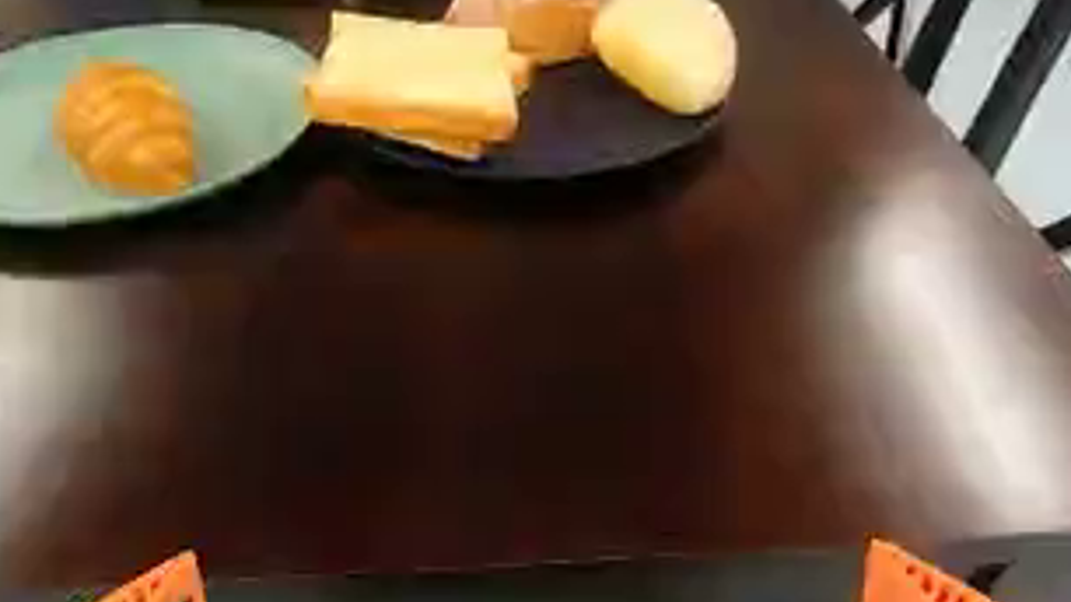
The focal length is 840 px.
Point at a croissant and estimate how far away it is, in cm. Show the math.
Position in the image: (120, 120)
Endpoints: (57, 127), (190, 127)
Apparent size = 190 - 57 = 133 px
Physical size ≈ 7.5 cm
Depth = focal length · physical size / apparent size = 840 · 7.5 / 133 = 47.4 cm
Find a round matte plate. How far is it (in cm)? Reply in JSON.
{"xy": [589, 127], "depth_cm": 50.8}
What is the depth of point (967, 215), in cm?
44.4
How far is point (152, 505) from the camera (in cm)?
30.8
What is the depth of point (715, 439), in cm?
33.1
